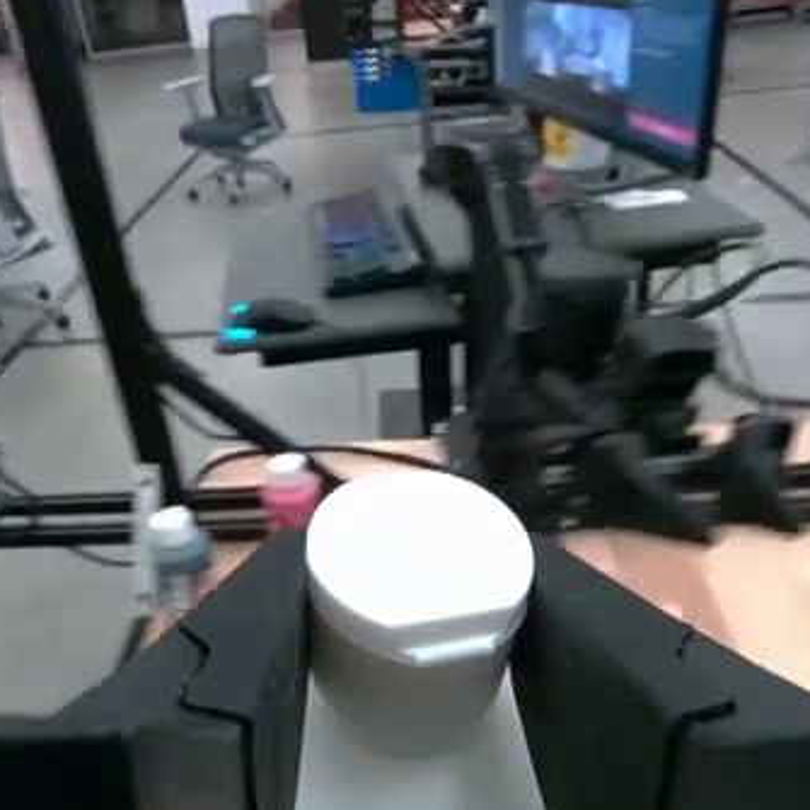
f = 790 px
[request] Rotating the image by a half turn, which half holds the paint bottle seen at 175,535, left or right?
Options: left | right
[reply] right
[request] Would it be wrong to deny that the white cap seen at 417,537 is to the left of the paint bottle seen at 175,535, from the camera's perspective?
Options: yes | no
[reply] no
